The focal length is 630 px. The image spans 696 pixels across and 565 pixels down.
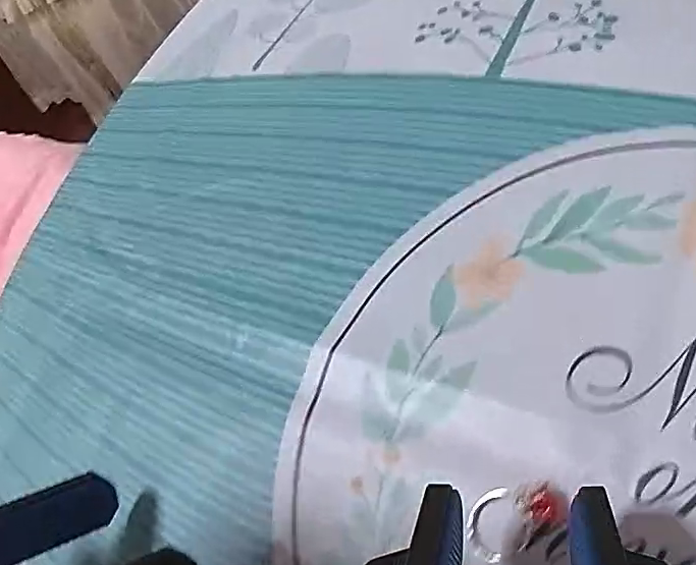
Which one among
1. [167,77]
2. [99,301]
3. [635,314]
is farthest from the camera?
[167,77]

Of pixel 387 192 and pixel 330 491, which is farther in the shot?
pixel 387 192

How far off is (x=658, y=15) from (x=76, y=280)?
0.268 metres

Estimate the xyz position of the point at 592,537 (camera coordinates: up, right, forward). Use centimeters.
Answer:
(-4.3, 4.0, 9.2)

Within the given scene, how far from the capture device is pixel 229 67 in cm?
30.6

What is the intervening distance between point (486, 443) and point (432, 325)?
0.038 meters

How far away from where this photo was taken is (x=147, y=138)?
309mm

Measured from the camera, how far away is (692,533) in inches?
4.35

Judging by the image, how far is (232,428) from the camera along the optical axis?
7.31 inches

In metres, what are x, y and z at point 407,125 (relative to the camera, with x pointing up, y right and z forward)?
(0.056, 0.019, 0.217)

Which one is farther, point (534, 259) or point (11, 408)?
point (11, 408)

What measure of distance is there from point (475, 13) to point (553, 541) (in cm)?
20.3

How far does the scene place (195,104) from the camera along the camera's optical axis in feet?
0.988

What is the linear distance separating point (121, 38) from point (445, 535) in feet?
5.043

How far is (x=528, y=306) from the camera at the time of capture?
0.158 m

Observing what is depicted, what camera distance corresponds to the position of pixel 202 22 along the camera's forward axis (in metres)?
0.359

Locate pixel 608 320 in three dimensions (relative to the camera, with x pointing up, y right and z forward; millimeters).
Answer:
(-9, 64, 145)

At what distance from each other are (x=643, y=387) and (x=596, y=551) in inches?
2.26

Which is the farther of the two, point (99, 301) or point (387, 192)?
point (99, 301)

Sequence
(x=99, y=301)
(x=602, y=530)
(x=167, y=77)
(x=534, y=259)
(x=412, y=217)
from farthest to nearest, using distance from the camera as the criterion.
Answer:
(x=167, y=77)
(x=99, y=301)
(x=412, y=217)
(x=534, y=259)
(x=602, y=530)

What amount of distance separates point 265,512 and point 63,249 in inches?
7.81

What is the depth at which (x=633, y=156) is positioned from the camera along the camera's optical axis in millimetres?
167

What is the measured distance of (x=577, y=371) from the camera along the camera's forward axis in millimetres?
143
